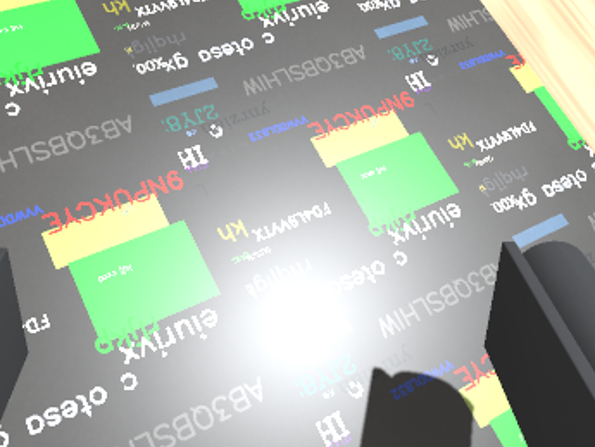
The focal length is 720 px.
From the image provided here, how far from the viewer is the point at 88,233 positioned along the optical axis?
5.09 inches

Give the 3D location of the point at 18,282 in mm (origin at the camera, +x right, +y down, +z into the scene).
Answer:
(-48, 10, 122)

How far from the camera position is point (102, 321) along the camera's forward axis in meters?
0.12

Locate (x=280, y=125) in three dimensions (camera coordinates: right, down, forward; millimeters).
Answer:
(-4, -21, 150)

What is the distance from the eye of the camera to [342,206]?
0.478 feet

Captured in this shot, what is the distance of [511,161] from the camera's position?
16.2 cm

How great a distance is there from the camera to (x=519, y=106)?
0.558 feet

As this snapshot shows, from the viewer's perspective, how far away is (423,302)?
0.464 ft

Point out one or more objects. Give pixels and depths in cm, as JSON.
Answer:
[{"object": "book", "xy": [209, 209], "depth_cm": 13.8}]

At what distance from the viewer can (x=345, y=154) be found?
151mm

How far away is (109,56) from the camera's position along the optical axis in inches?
5.77
